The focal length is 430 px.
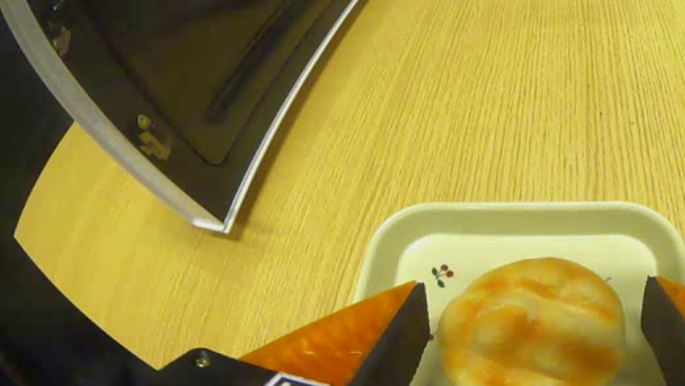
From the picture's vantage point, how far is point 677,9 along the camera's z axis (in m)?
0.232

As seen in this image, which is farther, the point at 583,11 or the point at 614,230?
the point at 583,11

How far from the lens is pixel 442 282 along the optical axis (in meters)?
0.210

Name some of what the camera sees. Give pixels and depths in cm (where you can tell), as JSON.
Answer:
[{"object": "plate", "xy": [419, 250], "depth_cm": 22.6}, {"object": "bun", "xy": [533, 340]}]

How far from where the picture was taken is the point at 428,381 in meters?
0.187

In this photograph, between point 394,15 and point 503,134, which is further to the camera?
point 394,15

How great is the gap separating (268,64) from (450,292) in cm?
22.1

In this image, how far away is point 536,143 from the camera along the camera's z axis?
23.2cm

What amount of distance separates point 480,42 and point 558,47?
66 mm

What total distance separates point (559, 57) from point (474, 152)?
0.362 feet

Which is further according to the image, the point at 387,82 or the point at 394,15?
the point at 394,15

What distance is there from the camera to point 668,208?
169 millimetres

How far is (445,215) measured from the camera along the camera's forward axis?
0.699ft

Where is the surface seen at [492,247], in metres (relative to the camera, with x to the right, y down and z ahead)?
(0.074, 0.033, 0.207)

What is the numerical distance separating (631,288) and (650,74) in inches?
6.66

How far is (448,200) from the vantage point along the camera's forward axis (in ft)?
0.789

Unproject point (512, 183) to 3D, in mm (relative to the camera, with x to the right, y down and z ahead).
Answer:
(94, -5, 226)

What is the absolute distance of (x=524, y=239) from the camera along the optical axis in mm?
201
